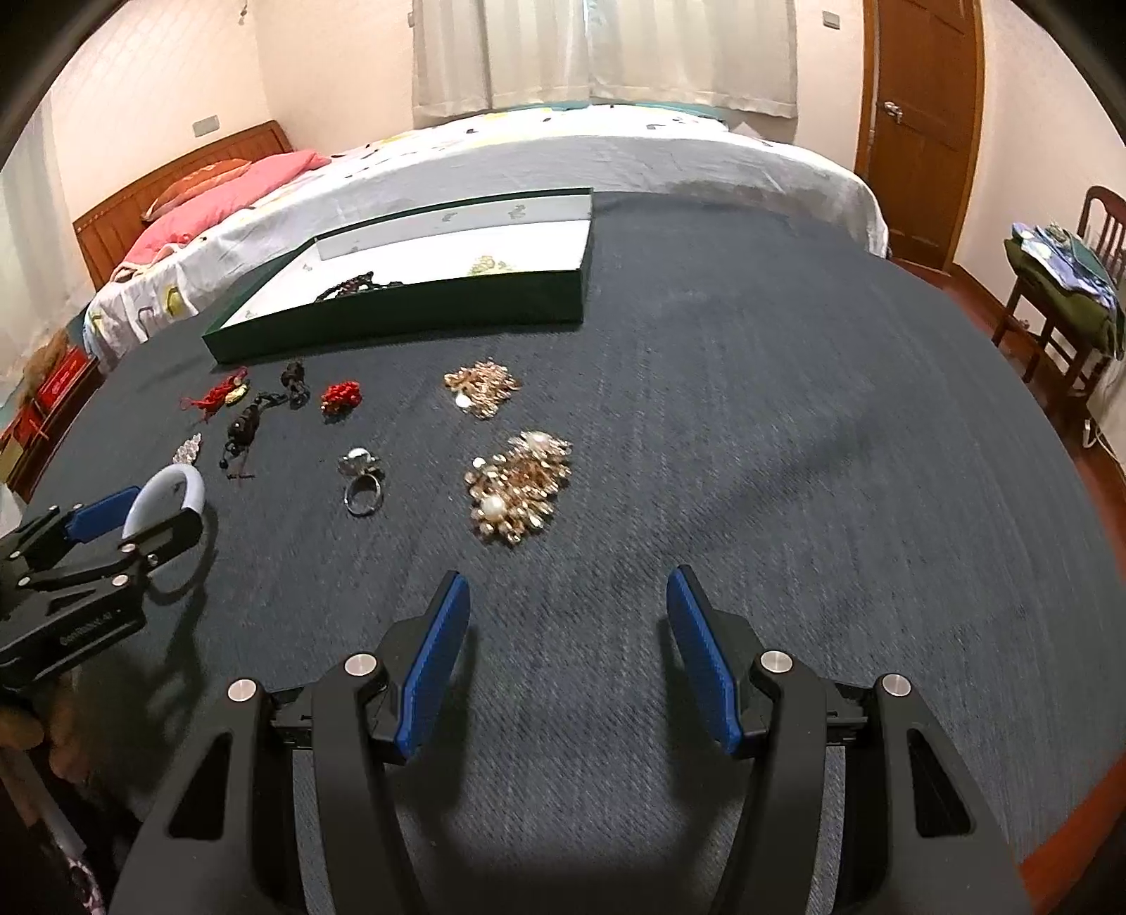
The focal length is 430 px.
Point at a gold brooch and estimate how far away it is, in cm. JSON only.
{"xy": [510, 487], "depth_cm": 15.8}
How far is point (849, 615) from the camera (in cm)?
12.4
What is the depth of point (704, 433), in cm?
18.4
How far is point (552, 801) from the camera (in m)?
0.098
